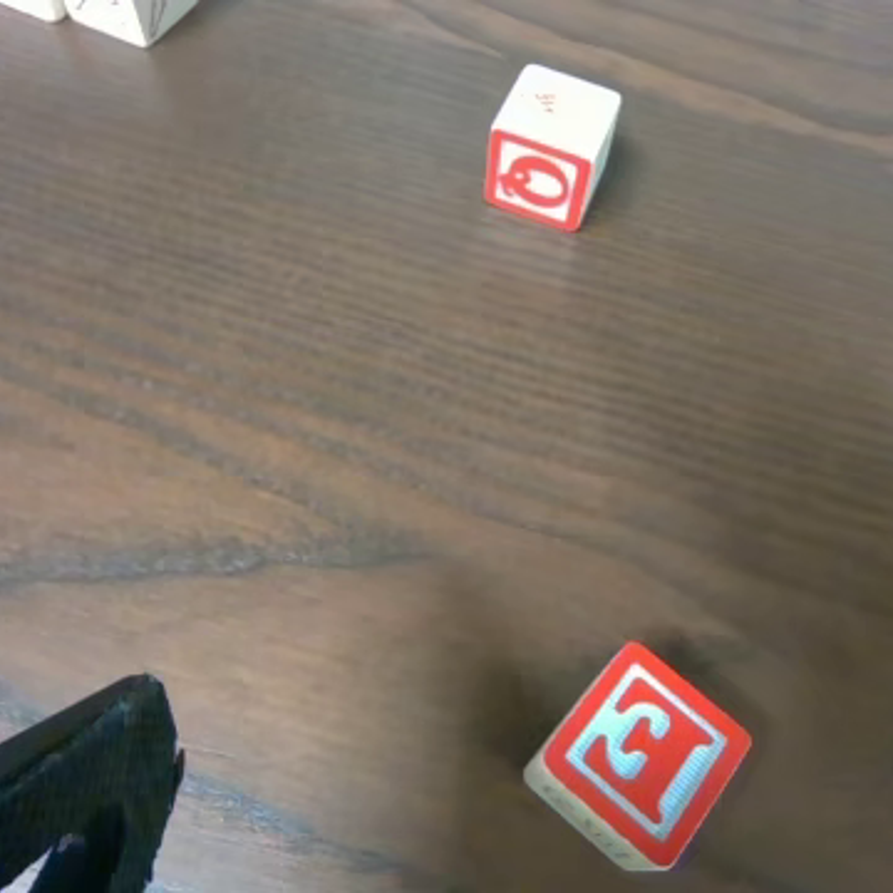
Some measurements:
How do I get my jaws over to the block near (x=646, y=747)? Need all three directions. right: 1.7 cm, down: 4.3 cm, forward: 4.1 cm
